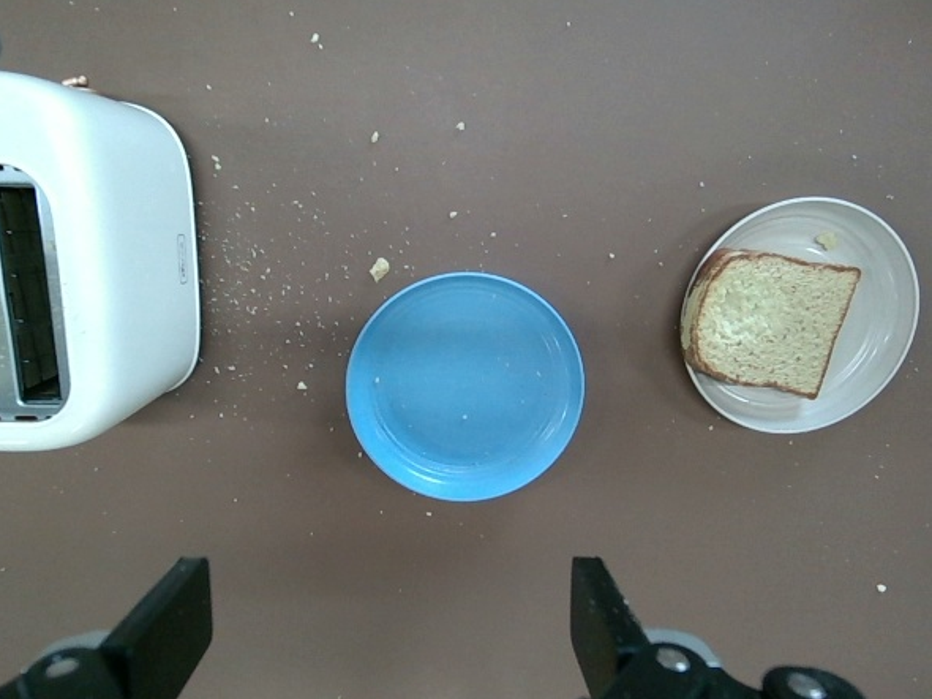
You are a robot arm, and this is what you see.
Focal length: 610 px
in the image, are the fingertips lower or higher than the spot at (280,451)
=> lower
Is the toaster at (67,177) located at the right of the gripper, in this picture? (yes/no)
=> no
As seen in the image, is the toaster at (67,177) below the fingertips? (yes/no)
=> no
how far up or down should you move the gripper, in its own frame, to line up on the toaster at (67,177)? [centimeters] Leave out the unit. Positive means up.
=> 13.6
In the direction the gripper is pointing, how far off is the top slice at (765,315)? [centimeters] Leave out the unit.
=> 32.9
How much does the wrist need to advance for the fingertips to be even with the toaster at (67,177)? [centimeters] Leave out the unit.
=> 18.4
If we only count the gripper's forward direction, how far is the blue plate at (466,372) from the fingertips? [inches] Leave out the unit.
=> 14.3
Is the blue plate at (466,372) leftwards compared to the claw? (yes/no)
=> no
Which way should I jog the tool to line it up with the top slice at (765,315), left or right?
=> right
